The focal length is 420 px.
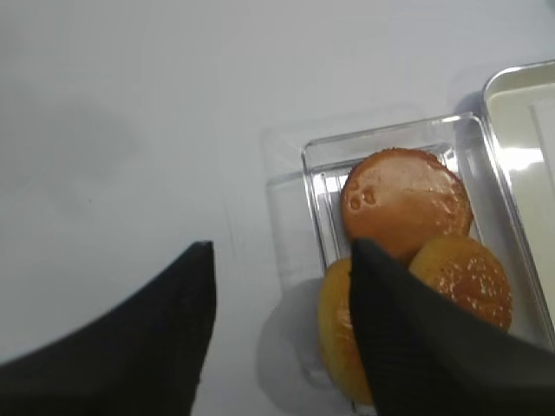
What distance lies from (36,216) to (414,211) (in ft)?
1.000

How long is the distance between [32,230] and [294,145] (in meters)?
0.229

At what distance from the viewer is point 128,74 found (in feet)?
1.262

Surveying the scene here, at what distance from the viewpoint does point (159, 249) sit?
34.5cm

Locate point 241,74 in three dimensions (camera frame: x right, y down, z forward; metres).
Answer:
(-0.033, -0.101, 0.378)

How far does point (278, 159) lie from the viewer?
35.7 centimetres

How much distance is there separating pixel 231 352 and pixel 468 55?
0.314 meters

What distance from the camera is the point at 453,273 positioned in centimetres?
26.4

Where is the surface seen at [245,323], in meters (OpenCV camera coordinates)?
(-0.025, 0.104, 0.328)

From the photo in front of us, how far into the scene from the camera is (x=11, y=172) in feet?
1.212

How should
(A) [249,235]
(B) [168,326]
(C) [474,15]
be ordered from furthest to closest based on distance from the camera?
(C) [474,15] > (A) [249,235] > (B) [168,326]

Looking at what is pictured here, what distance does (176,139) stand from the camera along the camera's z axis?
367mm

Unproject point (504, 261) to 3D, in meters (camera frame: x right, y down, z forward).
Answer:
(0.170, 0.055, 0.324)

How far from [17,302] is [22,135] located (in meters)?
0.143

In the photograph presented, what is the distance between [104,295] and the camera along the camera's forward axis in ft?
1.113

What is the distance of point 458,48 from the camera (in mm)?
372

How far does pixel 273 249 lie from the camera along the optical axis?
34.0 centimetres

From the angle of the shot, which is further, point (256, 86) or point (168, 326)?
point (256, 86)

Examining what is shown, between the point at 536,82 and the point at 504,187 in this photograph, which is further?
the point at 536,82

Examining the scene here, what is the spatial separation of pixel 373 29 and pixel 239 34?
12.0 cm

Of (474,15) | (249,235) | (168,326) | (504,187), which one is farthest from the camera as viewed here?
(474,15)

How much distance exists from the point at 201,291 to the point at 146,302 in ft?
0.070
